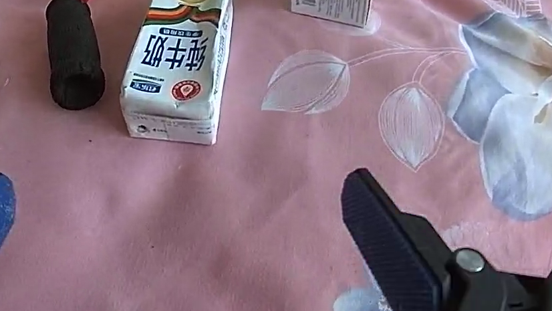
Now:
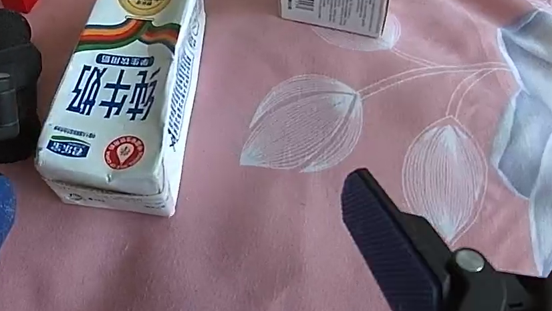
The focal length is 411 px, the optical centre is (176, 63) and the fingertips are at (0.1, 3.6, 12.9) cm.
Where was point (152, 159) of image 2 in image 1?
[206, 94]
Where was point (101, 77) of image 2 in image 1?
[164, 43]
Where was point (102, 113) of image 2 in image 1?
[167, 66]
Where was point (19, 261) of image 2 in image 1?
[96, 179]
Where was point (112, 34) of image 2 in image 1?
[170, 14]
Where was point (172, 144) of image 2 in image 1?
[215, 92]
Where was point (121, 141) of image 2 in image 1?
[183, 83]
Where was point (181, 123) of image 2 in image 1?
[219, 79]
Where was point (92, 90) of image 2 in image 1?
[158, 51]
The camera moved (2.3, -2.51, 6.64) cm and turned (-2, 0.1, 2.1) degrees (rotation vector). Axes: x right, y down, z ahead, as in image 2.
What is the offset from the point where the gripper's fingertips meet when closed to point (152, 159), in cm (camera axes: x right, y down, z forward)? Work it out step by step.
In image 1: (206, 94)
Lens distortion: small
With the camera's turn undone = (206, 94) rotated by (2, -0.1, -2.1) degrees = (206, 79)
Disparity in y = 79 − 159 = -80 px
Pixels from centre = 79 − 63 = 16 px
Depth = (focal length × move down − pixels from centre × move ahead) ÷ disparity = (411 × (-2.51) − 16 × 6.64) ÷ (-80) = (-1031.61 − 106.24) ÷ (-80) = -1137.85 ÷ (-80) = 14.2 cm
Right of the camera = (x − centre x) × depth ÷ focal length = (152 − 176) × 14.2 ÷ 411 = -0.8 cm
Down from the camera = (y − centre y) × depth ÷ focal length = (159 − 63) × 14.2 ÷ 411 = 3.3 cm
Offset = (right, down, depth) − fingertips = (-0.8, 3.3, 14.2) − (0.1, 3.6, 12.9) = (-0.9, -0.3, 1.3) cm
Between the fingers? maybe
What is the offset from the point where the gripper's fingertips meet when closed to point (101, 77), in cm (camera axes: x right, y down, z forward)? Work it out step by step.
In image 1: (164, 43)
Lens distortion: small
With the camera's turn undone = (164, 43) rotated by (2, -0.1, -2.1) degrees = (162, 29)
Disparity in x = 162 − 101 = 61 px
Pixels from centre = 162 − 176 = -14 px
Depth = (focal length × move right − pixels from centre × move ahead) ÷ disparity = (411 × 2.3 − (-14) × 6.64) ÷ 61 = (945.3 − (-92.96)) ÷ 61 = 1038.26 ÷ 61 = 17.0 cm
Right of the camera = (x − centre x) × depth ÷ focal length = (101 − 176) × 17.0 ÷ 411 = -3.1 cm
Down from the camera = (y − centre y) × depth ÷ focal length = (77 − 63) × 17.0 ÷ 411 = 0.6 cm
Offset = (right, down, depth) − fingertips = (-3.1, 0.6, 17.0) − (0.1, 3.6, 12.9) = (-3.2, -3.0, 4.1) cm
Between the fingers? no
